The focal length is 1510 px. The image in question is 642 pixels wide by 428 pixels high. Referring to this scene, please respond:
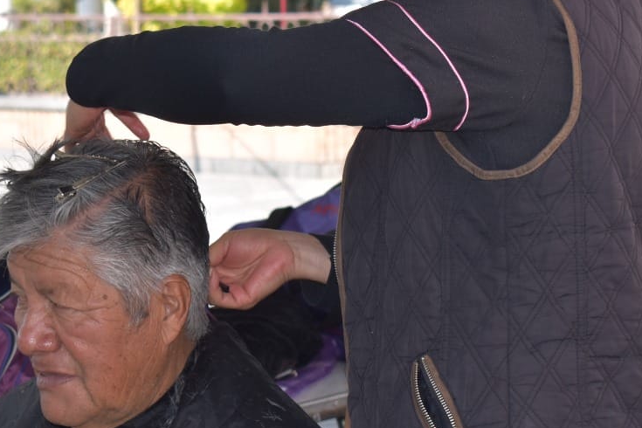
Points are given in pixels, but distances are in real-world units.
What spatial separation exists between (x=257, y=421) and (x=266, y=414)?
0.06ft

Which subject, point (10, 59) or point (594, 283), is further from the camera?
point (10, 59)

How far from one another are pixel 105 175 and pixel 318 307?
0.38 metres

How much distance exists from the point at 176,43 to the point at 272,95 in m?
0.11

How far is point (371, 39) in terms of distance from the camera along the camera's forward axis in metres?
1.37

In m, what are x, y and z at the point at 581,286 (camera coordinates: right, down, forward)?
(0.25, 0.07, 1.47)

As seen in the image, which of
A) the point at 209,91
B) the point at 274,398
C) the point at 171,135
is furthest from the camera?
the point at 171,135

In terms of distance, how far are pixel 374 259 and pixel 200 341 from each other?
593 millimetres

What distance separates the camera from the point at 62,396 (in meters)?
1.95

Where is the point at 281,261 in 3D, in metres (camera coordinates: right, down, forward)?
(-0.05, 0.06, 1.98)

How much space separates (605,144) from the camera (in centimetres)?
147

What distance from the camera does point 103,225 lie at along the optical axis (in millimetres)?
1904

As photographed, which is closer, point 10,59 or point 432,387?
point 432,387

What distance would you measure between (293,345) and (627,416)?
5.14 ft

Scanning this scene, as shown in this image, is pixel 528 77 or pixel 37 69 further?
pixel 37 69

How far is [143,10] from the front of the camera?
16639 mm

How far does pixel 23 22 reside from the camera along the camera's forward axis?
16.0m

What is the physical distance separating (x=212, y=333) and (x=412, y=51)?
836mm

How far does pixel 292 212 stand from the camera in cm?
337

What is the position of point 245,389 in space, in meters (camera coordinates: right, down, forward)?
(-0.10, 0.23, 2.03)

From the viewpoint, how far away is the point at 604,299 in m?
1.48

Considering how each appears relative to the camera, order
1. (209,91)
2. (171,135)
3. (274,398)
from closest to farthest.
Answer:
(209,91), (274,398), (171,135)

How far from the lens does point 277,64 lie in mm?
1358
